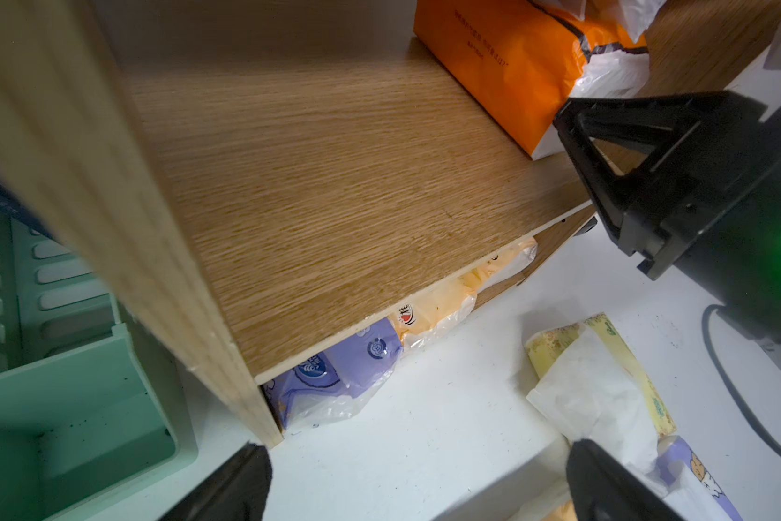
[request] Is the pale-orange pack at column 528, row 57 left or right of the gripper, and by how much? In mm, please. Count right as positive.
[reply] +67
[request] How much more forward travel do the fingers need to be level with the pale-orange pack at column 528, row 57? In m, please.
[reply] 0.173
